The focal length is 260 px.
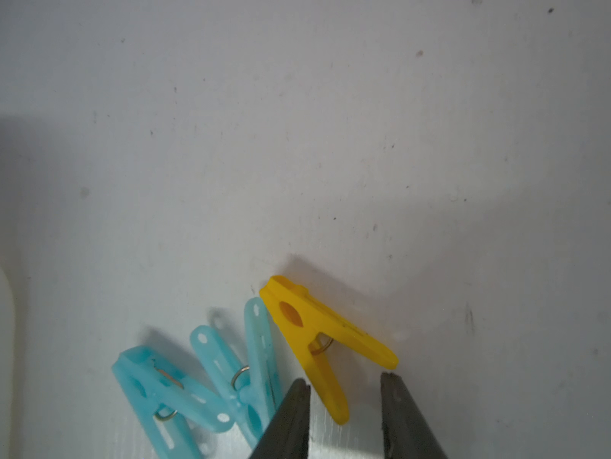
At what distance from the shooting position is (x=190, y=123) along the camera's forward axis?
120mm

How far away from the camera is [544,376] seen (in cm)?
8.2

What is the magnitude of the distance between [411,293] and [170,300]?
0.331 ft

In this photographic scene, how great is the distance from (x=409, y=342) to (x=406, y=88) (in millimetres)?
91

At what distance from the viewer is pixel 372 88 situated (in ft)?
0.340

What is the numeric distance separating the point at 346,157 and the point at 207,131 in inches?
2.52

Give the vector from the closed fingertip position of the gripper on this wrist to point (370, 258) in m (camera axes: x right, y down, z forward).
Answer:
(0.016, -0.042, 0.005)

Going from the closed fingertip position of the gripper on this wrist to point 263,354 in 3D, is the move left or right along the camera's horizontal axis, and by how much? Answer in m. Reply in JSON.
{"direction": "left", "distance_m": 0.025}

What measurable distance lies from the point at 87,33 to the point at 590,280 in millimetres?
238

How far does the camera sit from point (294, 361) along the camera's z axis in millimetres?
99

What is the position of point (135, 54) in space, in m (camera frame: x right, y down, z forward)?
(-0.081, -0.078, 0.129)

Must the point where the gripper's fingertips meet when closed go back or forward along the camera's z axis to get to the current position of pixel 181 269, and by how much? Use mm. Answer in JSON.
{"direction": "forward", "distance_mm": 22}

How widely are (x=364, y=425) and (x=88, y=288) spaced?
133 mm

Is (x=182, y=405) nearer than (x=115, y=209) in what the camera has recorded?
Yes

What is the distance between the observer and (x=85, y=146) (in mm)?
131

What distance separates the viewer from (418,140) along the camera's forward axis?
9.8 centimetres

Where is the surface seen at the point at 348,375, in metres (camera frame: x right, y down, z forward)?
(0.016, 0.051, 0.094)

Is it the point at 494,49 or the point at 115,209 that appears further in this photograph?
the point at 115,209

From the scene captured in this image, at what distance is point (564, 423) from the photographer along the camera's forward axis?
0.260 feet

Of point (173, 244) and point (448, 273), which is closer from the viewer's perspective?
point (448, 273)

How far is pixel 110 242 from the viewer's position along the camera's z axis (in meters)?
0.124

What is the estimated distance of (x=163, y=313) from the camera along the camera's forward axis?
115mm

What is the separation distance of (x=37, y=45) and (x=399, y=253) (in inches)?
8.03

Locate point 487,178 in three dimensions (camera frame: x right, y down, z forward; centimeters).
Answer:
(6.7, -1.8, 9.2)

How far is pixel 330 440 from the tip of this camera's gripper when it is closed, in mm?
21
